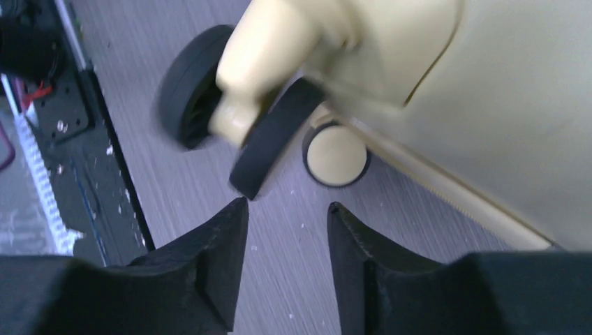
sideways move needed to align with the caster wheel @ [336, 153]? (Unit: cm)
3.7 centimeters right
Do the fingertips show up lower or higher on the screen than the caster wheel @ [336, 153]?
lower
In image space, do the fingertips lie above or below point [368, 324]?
above
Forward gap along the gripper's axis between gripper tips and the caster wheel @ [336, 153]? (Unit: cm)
7.7 centimeters
